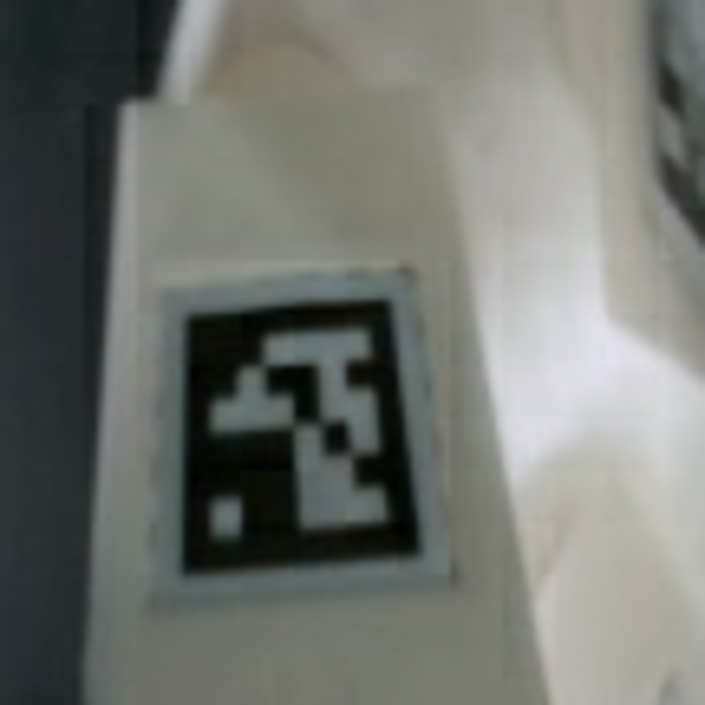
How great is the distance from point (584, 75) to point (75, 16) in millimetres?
72

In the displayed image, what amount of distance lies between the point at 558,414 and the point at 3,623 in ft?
0.294

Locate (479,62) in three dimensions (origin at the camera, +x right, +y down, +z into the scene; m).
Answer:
(0.018, -0.023, 0.148)

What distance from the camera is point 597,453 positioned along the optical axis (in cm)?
16.2

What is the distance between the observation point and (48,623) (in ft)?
0.533

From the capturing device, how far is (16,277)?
0.496 feet

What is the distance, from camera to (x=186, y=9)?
0.144 metres

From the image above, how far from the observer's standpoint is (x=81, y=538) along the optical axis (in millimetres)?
160

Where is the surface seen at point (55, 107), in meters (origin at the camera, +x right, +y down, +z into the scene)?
(-0.043, -0.020, 0.147)

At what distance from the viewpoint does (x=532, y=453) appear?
161mm

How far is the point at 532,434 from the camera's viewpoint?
6.29 inches

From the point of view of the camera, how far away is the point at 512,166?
0.495 ft

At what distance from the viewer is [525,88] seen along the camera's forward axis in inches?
5.87

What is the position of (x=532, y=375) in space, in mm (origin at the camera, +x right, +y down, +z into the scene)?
(27, 2, 158)
